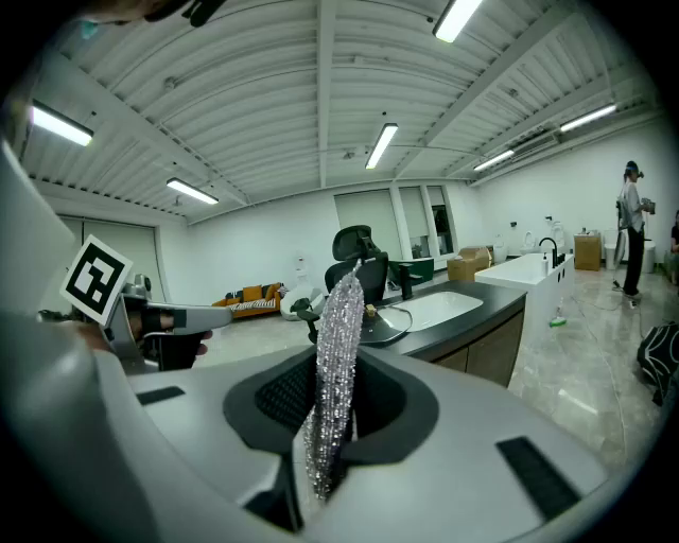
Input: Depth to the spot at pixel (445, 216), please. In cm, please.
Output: 422.3
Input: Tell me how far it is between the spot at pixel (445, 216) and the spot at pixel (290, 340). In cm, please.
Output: 517.4
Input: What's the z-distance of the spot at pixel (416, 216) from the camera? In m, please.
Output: 4.193
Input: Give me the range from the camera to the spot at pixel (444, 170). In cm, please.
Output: 364.9
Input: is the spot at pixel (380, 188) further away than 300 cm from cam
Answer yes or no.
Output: Yes.
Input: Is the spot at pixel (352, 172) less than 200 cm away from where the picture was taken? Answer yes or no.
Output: No.
